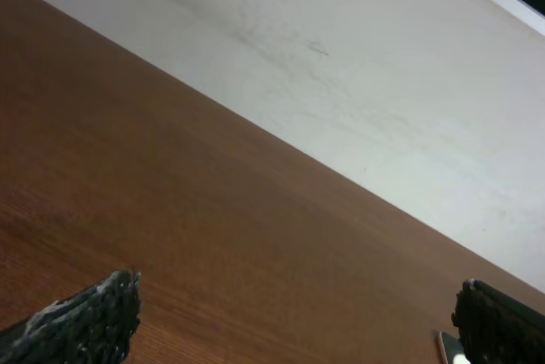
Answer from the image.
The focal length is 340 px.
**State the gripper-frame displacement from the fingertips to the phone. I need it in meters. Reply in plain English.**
0.174 meters right, 0.287 meters down and 0.205 meters forward to reach the phone.

